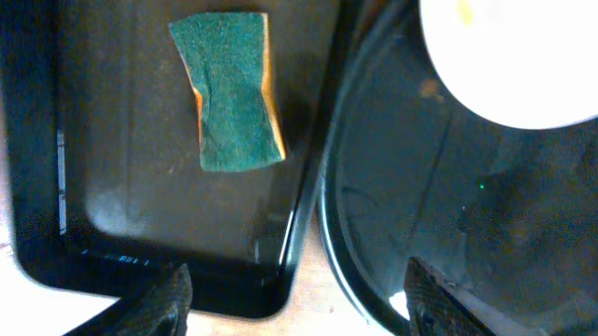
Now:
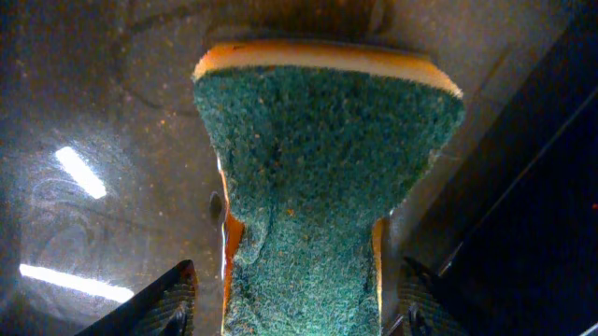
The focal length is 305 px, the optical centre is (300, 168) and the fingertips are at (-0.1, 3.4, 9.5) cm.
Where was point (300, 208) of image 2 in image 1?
[215, 69]
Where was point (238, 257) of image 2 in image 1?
[203, 115]
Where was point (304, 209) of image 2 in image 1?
[217, 69]
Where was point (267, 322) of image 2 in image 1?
[223, 146]
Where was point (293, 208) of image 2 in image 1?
[213, 70]
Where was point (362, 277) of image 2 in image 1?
[260, 114]
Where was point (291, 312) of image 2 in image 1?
[227, 133]
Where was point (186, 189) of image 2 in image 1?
[177, 102]
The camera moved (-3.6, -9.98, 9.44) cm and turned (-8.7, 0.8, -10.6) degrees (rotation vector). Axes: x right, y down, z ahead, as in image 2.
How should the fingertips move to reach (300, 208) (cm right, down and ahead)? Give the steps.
In image 1: (215, 69)
Lens distortion: small
With the camera's turn undone = (215, 69) rotated by (8.7, -0.8, 10.6) degrees = (230, -1)
Parallax in y = -1 - 208 = -209 px
Pixels from centre = -1 - 168 = -169 px
Depth = (focal length × move down - pixels from centre × move ahead) / parallax = (305 × (-9.98) - (-169) × 9.44) / (-209) = (-3043.9 - (-1595.36)) / (-209) = -1448.54 / (-209) = 6.9 cm
Right of the camera = (x - centre x) × depth / focal length = (300 - 300) × 6.9 / 305 = 0.0 cm
Down from the camera = (y - centre y) × depth / focal length = (208 - 168) × 6.9 / 305 = 0.9 cm
From the fingertips = (right, down, depth) - fingertips = (0.0, 0.9, 6.9) - (-0.1, 3.4, 9.5) = (0.1, -2.5, -2.6) cm
Would the fingertips close on that exact spot? no
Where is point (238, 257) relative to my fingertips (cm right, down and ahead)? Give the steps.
In image 1: (203, 115)
Lens distortion: small
With the camera's turn undone = (203, 115) rotated by (8.7, -0.8, 10.6) degrees = (210, 47)
Parallax in y = 47 - 257 = -210 px
Pixels from centre = 47 - 168 = -121 px
Depth = (focal length × move down - pixels from centre × move ahead) / parallax = (305 × (-9.98) - (-121) × 9.44) / (-210) = (-3043.9 - (-1142.24)) / (-210) = -1901.66 / (-210) = 9.1 cm
Right of the camera = (x - centre x) × depth / focal length = (238 - 300) × 9.1 / 305 = -1.8 cm
Down from the camera = (y - centre y) × depth / focal length = (257 - 168) × 9.1 / 305 = 2.7 cm
From the fingertips = (right, down, depth) - fingertips = (-1.8, 2.7, 9.1) - (-0.1, 3.4, 9.5) = (-1.7, -0.7, -0.4) cm
Would the fingertips close on that exact spot? yes
